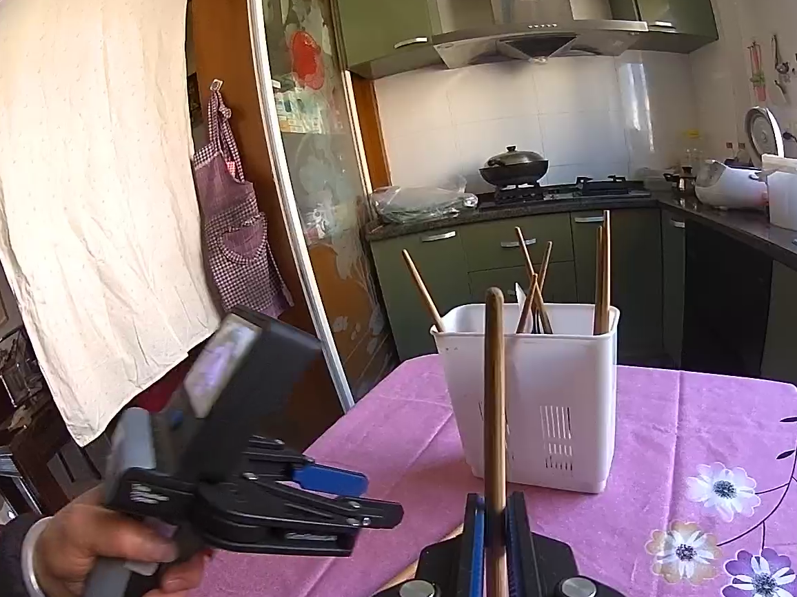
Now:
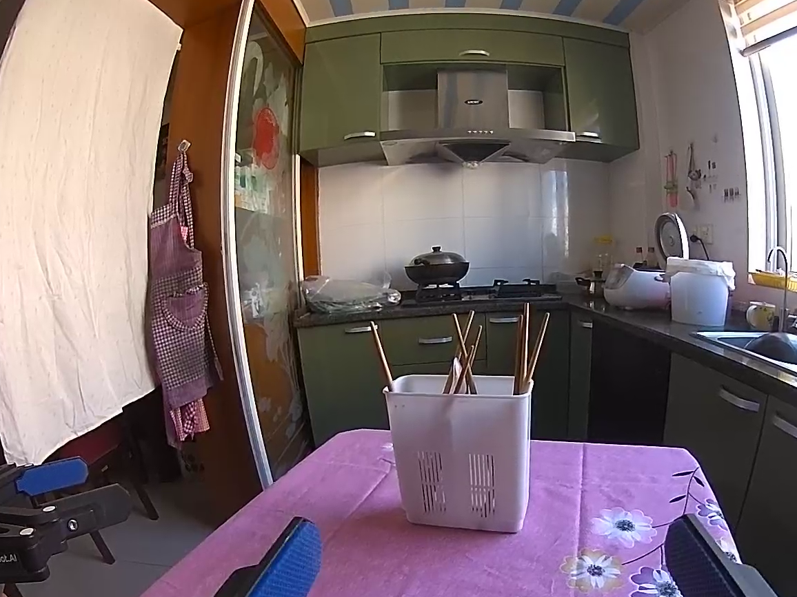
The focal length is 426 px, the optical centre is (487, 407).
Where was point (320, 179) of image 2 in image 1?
[377, 90]
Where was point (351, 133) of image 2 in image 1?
[402, 41]
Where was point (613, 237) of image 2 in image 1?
[701, 131]
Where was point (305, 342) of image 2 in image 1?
[380, 255]
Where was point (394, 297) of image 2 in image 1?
[470, 201]
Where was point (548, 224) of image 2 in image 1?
[629, 117]
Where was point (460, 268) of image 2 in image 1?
[540, 167]
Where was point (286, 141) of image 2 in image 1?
[331, 59]
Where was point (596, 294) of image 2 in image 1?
[686, 191]
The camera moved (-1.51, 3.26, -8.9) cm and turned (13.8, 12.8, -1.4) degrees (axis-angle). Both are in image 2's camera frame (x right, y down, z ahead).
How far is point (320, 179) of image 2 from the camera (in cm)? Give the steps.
In image 1: (377, 90)
Lens distortion: too large to triangulate
Estimated depth ~ 202.4 cm
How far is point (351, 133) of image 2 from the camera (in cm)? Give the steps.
In image 1: (402, 41)
Lens distortion: too large to triangulate
Estimated depth ~ 164.9 cm
